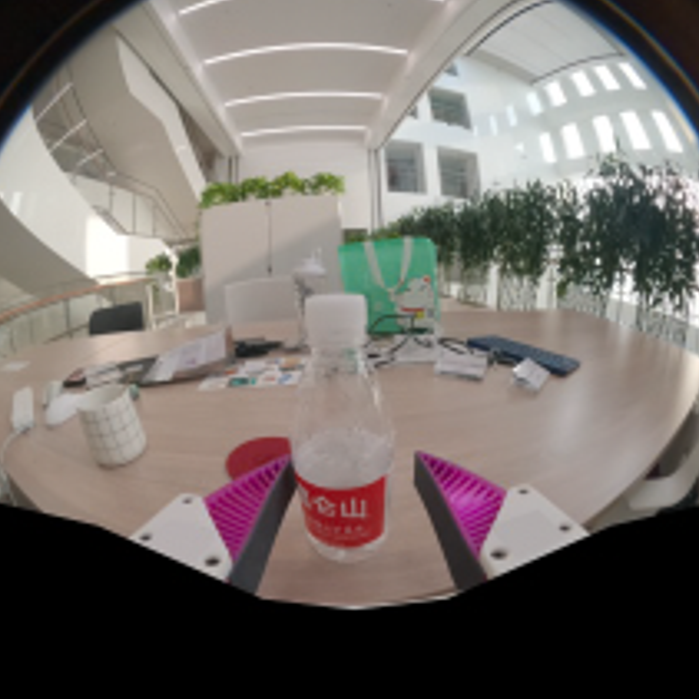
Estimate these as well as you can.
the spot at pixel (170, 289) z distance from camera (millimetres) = 2896
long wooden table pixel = (581, 369)
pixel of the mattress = Not in view
